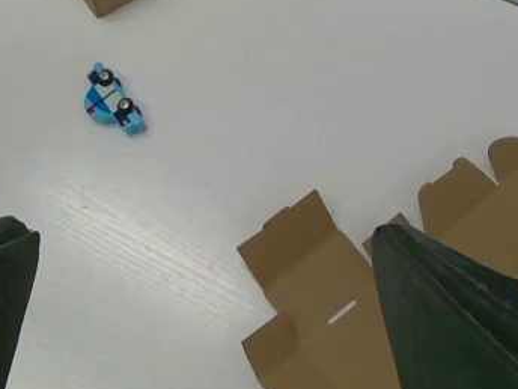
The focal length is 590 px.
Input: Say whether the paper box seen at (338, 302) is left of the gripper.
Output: No.
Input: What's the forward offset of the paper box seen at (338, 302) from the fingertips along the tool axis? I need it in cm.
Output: Approx. 15.0 cm.
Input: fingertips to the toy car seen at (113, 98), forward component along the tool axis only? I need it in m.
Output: That'd be 0.329 m.
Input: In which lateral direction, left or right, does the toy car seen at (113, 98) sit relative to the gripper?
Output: From what I can see, left.
